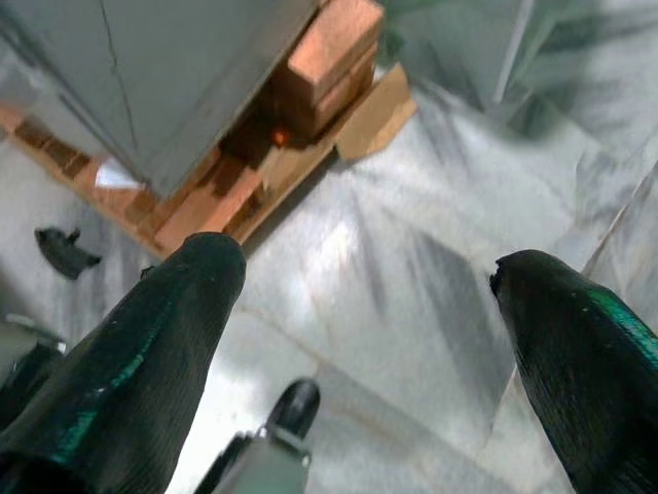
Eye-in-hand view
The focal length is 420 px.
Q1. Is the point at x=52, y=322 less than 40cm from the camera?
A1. no

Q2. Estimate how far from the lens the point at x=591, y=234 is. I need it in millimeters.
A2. 793mm, roughly.

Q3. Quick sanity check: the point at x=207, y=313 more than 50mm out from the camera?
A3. yes

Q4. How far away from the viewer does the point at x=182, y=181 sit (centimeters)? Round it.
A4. Approximately 56cm.

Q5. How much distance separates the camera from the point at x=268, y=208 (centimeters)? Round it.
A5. Somewhere near 69cm.

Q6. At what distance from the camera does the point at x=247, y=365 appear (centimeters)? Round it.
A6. I'd say 68cm.

